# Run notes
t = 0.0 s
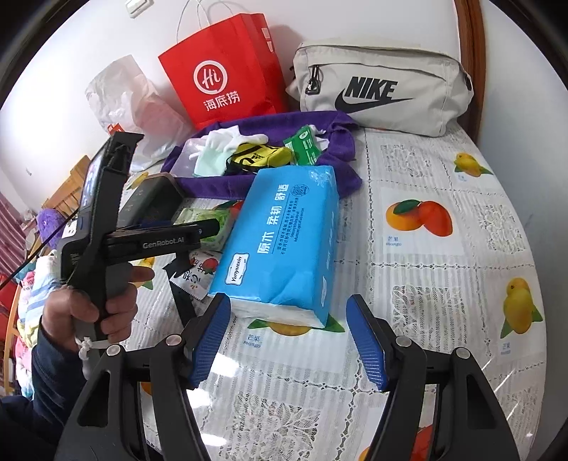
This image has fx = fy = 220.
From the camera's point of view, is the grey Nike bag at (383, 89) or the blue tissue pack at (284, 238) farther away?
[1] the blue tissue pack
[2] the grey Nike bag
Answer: 2
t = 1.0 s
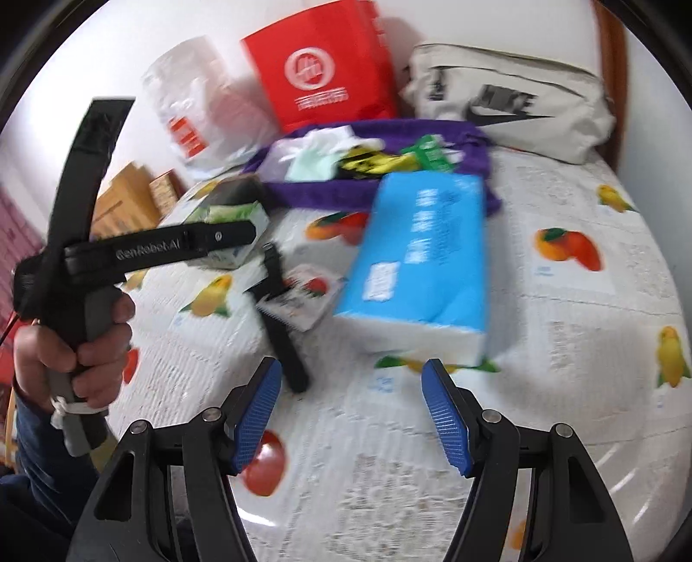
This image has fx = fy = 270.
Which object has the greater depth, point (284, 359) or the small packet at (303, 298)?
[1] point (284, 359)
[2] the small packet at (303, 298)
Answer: 2
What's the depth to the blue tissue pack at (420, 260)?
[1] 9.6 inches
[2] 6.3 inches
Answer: 2
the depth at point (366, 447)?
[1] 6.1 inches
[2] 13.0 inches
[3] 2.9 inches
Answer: 1
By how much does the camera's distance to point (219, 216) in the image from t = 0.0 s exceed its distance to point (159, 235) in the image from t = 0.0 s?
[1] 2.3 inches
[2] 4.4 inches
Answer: 2
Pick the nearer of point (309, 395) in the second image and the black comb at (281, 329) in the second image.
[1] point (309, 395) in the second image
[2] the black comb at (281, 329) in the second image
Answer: 1
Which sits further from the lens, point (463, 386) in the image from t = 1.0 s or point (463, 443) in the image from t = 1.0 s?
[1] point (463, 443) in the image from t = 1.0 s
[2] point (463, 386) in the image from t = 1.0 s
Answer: 2
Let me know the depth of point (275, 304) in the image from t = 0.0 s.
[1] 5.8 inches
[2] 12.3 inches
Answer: 1
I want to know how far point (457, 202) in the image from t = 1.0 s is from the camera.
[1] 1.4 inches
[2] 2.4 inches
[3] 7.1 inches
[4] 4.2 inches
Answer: 3
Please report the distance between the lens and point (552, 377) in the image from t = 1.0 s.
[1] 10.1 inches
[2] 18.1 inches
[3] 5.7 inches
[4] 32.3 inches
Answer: 3
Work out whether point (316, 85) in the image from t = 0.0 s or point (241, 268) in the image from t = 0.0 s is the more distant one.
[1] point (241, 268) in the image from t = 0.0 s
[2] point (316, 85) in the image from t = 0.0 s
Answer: 2
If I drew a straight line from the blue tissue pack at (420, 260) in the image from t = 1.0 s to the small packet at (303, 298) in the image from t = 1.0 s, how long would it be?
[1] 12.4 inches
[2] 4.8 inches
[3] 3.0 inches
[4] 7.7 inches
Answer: 2
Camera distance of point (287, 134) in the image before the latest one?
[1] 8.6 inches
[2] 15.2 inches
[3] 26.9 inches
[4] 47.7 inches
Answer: 2
